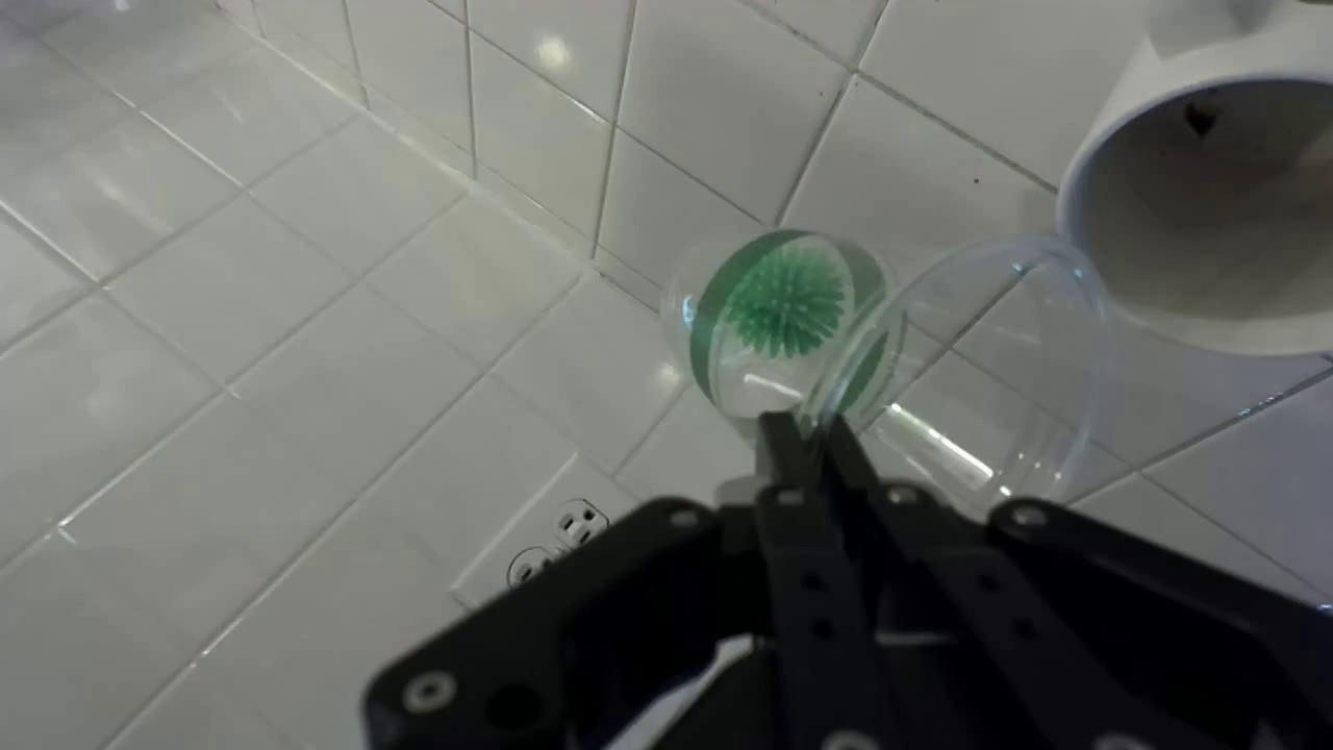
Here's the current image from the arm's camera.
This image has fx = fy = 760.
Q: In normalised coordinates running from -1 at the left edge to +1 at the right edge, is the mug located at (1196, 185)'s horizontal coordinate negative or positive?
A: Positive.
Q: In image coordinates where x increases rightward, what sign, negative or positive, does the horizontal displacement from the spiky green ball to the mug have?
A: Positive.
